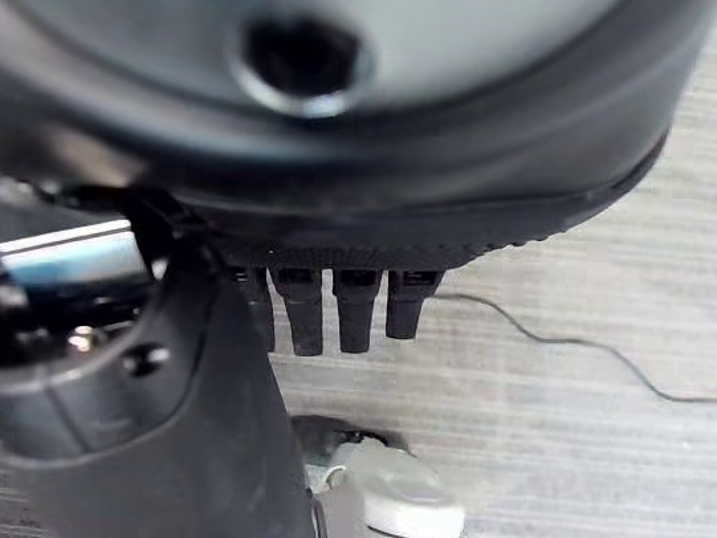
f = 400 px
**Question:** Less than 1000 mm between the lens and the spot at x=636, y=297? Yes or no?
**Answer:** yes

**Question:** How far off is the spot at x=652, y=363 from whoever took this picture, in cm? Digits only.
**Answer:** 59.2

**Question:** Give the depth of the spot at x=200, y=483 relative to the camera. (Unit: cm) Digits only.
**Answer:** 6.3

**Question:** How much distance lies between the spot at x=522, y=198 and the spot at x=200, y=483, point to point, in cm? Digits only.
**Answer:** 7.5

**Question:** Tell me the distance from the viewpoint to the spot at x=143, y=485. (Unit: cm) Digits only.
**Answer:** 5.9

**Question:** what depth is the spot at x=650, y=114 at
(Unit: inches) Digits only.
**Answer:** 2.6

